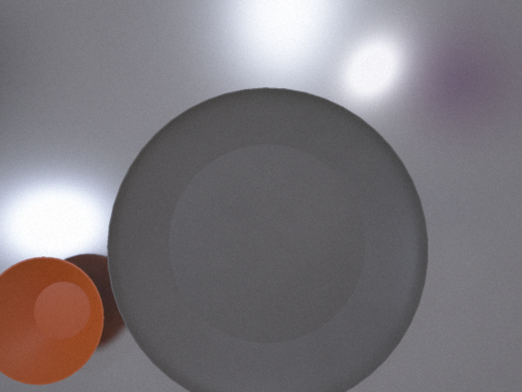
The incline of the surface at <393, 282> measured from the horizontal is 29°.
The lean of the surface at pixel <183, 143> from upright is 61°.
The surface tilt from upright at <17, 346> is 42°.
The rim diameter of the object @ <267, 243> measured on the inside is 0.26 m.
